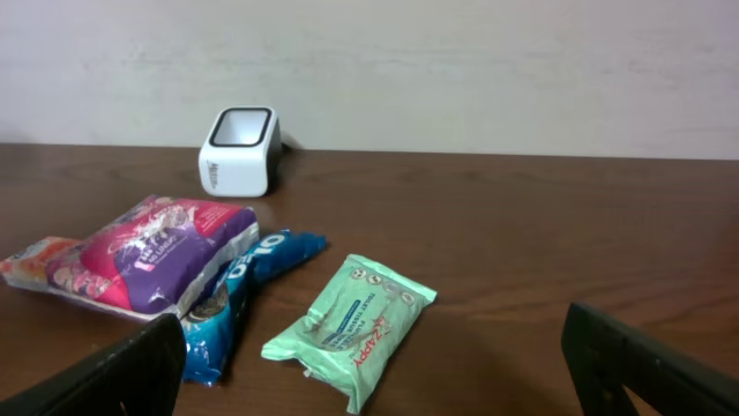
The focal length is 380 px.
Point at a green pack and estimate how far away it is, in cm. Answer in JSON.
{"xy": [342, 340], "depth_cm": 25.7}
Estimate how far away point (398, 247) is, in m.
0.398
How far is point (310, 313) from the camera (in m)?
0.283
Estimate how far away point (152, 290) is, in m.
0.273
